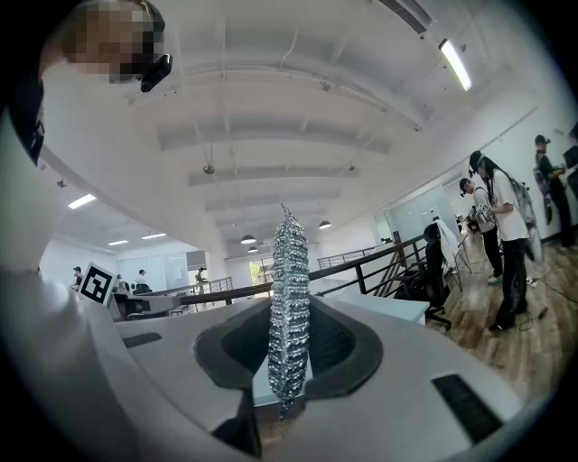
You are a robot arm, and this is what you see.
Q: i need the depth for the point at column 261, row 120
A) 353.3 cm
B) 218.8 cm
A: B) 218.8 cm
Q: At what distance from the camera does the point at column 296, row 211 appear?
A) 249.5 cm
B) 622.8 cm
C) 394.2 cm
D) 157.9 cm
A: B) 622.8 cm
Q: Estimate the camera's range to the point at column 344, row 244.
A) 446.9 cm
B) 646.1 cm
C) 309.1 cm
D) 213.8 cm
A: B) 646.1 cm
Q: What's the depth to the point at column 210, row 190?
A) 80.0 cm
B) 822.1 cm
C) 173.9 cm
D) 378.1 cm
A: D) 378.1 cm
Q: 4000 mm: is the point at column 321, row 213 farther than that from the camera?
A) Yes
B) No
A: A) Yes
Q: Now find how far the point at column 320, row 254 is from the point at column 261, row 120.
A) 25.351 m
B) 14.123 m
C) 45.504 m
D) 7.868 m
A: D) 7.868 m
